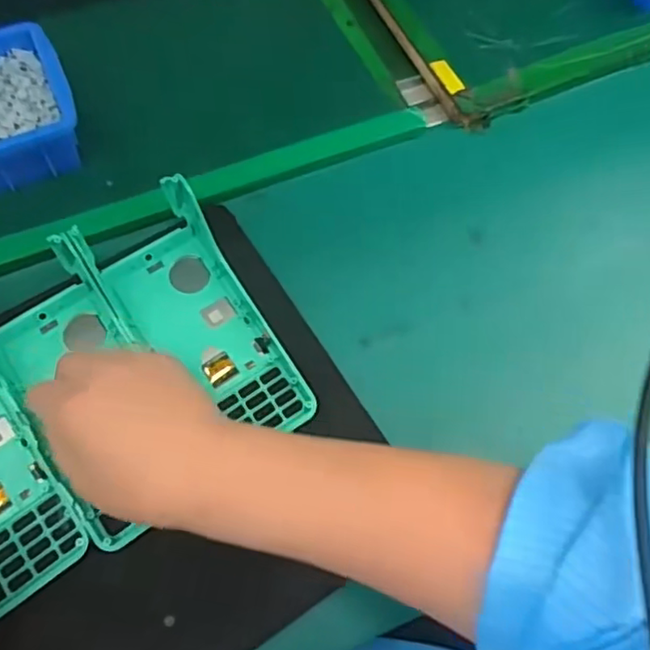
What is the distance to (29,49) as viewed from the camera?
0.410 metres

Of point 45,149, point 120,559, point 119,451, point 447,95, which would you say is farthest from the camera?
point 447,95

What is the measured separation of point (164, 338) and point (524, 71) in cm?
34.5

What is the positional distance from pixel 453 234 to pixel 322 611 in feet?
0.910

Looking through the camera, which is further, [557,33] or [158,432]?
[557,33]

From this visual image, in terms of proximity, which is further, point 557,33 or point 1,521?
point 557,33

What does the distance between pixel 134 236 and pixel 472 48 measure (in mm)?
307

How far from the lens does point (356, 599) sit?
362mm

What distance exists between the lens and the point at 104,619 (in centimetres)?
34.1

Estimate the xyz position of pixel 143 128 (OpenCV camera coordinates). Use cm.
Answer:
(-13.3, -14.5, 44.0)

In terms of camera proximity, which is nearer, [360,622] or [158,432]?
[158,432]

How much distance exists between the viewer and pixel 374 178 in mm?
486

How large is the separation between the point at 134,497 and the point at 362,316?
0.207 meters

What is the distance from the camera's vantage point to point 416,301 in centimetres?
45.8

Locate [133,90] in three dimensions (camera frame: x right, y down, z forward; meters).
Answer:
(-0.138, -0.170, 0.429)

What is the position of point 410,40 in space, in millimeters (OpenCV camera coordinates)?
(68, -230, 497)

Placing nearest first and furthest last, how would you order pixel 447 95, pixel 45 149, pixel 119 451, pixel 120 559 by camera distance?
pixel 119 451 → pixel 120 559 → pixel 45 149 → pixel 447 95

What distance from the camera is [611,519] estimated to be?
248mm

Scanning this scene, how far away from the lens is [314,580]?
1.163ft

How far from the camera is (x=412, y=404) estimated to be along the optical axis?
1.441ft

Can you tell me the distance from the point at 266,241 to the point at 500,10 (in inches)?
11.48

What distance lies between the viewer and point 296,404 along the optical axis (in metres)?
0.395

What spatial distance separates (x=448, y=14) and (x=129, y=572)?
47.9 centimetres
